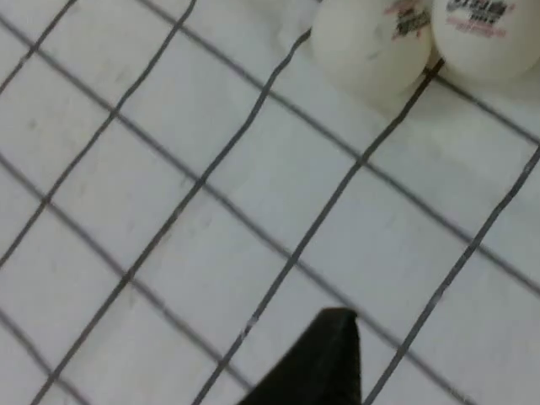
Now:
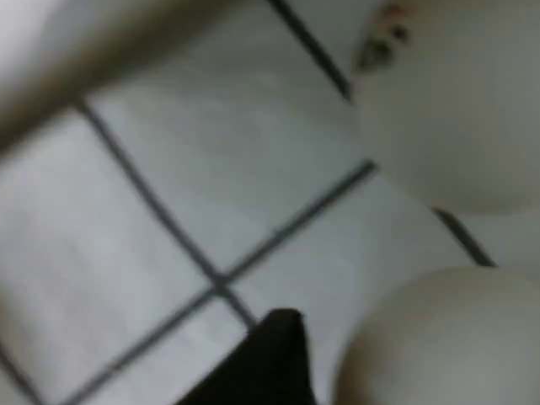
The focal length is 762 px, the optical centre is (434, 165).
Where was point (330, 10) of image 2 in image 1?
out of view
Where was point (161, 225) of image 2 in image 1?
out of view
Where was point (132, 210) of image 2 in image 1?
out of view
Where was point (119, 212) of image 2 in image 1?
out of view
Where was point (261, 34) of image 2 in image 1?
out of view
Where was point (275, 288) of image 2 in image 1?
out of view
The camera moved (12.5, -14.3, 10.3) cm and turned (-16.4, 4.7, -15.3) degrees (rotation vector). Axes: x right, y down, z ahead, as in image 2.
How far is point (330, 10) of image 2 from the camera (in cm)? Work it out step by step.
Same point in image 1: out of view, so can't triangulate
Estimated depth ≈ 13.8 cm
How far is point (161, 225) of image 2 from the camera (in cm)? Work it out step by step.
Same point in image 1: out of view, so can't triangulate
Estimated depth ≈ 13.9 cm
